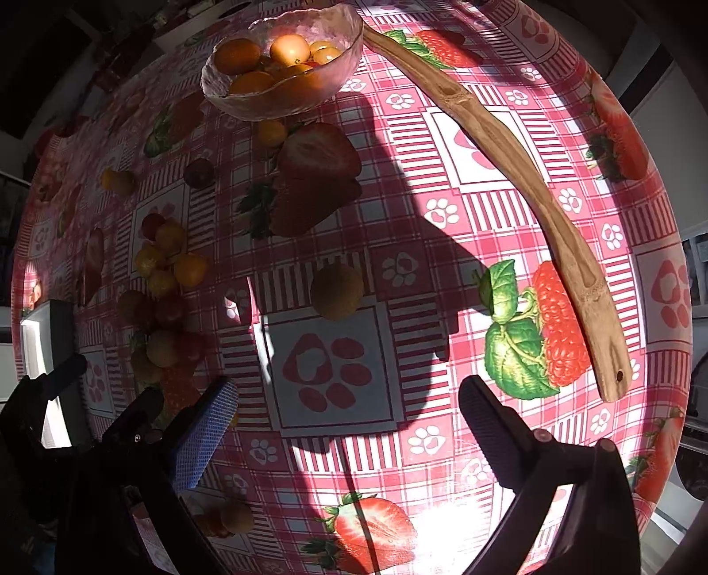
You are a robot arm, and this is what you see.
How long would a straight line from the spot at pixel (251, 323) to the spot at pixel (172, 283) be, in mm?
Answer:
Straight line: 63 mm.
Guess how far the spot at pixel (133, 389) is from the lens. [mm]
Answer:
Somewhere near 163 mm.
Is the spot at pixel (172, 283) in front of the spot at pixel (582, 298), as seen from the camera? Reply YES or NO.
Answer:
NO
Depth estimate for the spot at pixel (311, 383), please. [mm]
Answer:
Estimated at 141 mm.
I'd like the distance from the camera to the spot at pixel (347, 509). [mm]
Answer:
Maybe 130 mm.
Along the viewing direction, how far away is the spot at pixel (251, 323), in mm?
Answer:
I'd estimate 149 mm.
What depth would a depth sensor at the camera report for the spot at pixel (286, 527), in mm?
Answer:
About 135 mm.
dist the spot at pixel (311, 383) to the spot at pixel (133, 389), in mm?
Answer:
Approximately 160 mm.
